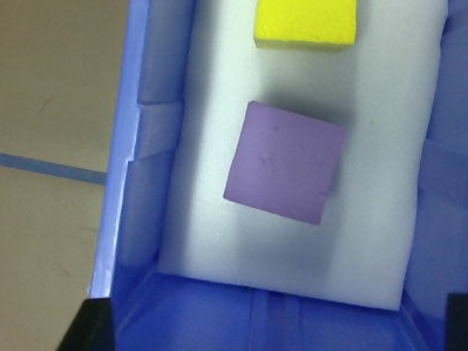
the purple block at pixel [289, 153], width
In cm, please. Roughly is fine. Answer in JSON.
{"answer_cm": 6}
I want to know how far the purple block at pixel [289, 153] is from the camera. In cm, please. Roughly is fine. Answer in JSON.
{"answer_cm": 31}
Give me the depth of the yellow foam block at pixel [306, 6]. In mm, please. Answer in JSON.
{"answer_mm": 309}
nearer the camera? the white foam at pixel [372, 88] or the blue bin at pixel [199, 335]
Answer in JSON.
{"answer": "blue bin"}
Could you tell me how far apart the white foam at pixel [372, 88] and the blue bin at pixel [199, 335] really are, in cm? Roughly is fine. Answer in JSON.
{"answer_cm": 19}
